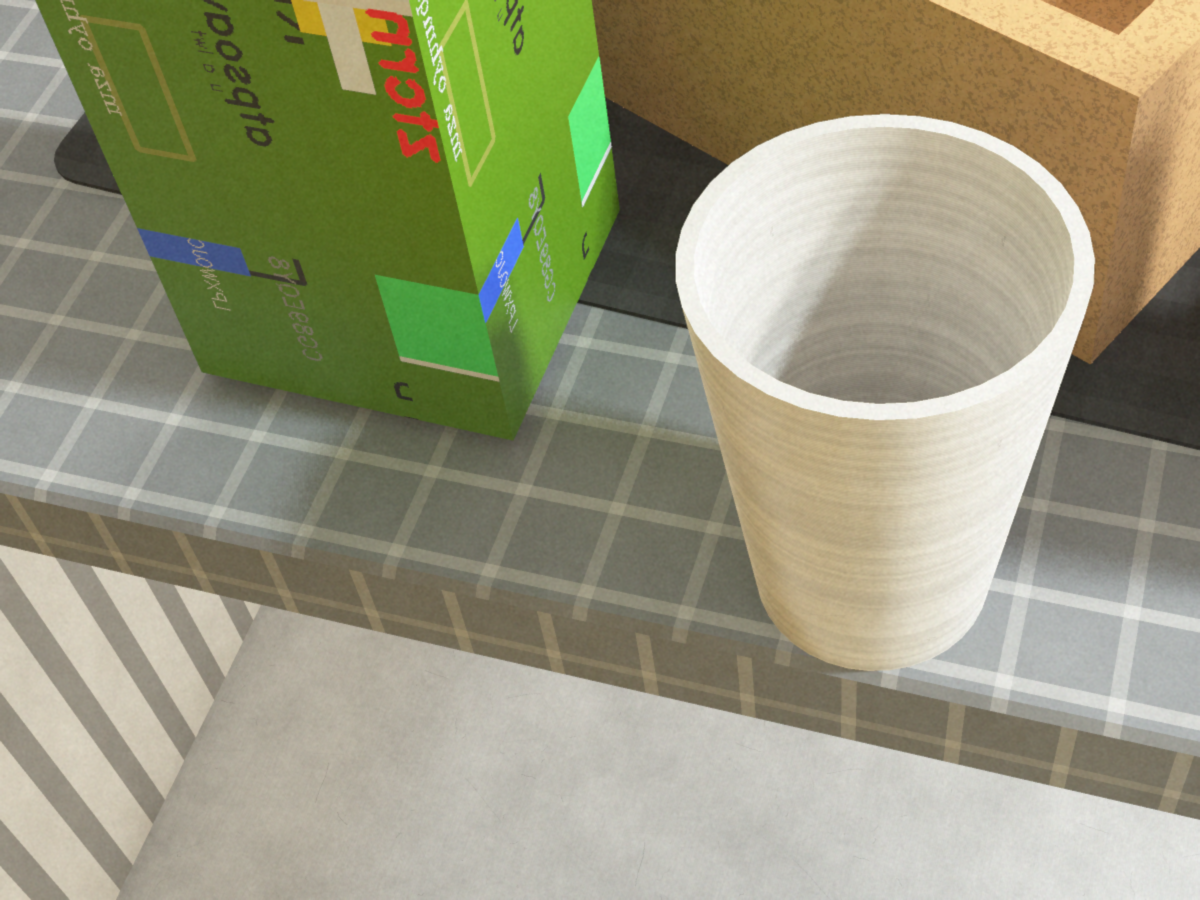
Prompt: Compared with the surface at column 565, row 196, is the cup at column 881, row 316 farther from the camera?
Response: nope

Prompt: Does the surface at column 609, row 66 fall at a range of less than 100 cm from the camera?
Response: yep

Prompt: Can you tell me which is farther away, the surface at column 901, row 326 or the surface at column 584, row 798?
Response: the surface at column 584, row 798

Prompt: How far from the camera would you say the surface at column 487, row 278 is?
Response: ~34.3 cm

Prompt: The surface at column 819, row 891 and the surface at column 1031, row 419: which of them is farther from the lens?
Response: the surface at column 819, row 891

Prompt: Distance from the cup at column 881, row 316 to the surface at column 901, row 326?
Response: ~0.4 cm

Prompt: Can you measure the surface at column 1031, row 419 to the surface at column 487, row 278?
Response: ~11.6 cm

